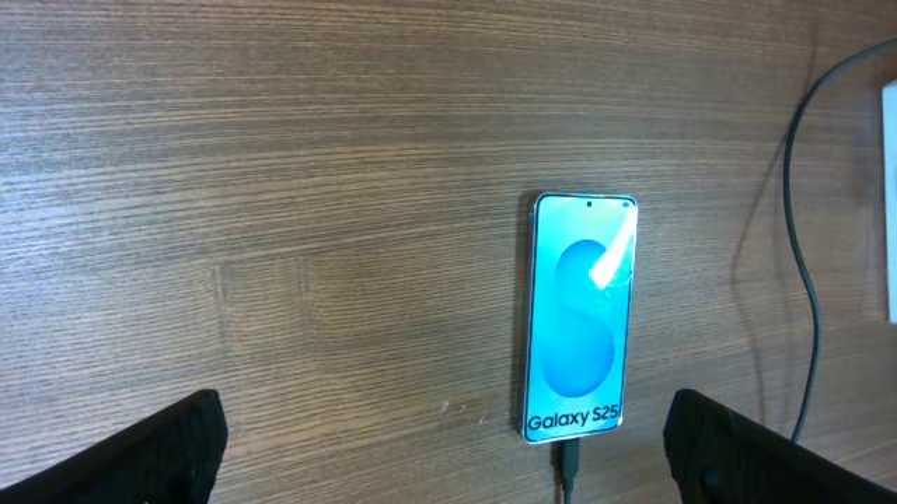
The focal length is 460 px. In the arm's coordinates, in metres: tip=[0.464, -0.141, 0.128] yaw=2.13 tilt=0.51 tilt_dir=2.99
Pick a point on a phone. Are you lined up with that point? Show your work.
Phone: at (583, 223)
Spot straight below the gripper: (350, 299)
Error right in the image ≈ 0.130 m
Error up in the image ≈ 0.039 m
Image right, in the arm's axes = (cos(yaw), sin(yaw)) = (cos(2.13), sin(2.13)) = (-0.531, 0.848)
Image up, in the arm's axes = (-sin(yaw), cos(yaw)) = (-0.848, -0.531)
Move = error right × image right + error up × image up = 0.130 × (-0.531, 0.848) + 0.039 × (-0.848, -0.531) = (-0.102, 0.090) m
New position = tip + move = (0.464, -0.141) + (-0.102, 0.090) = (0.362, -0.051) m
Distance to move = √((-0.102)² + 0.090²) = 0.136 m
Lined up (within 0.02 m)? 0.136 ≥ 0.02, so no
